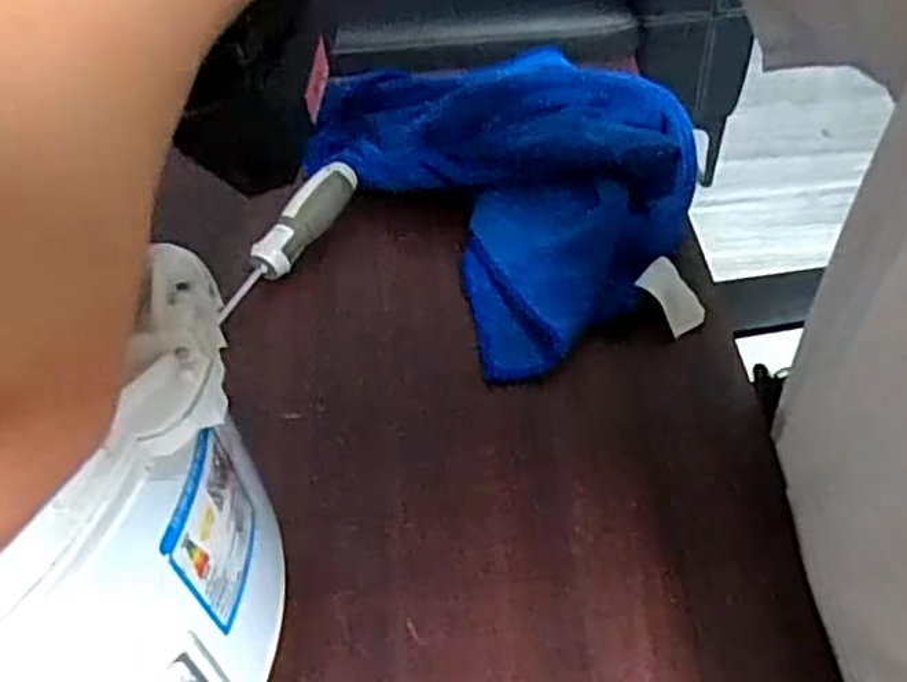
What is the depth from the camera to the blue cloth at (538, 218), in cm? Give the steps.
Opposite edges: (304, 171), (699, 171)
True size across the line of sight ≈ 23.4 cm
Size in the image = 699 - 304 = 395 px
Focal length ≈ 830 px
Depth = focal length · true size / size in the image = 830 · 23.4 / 395 = 49.2 cm
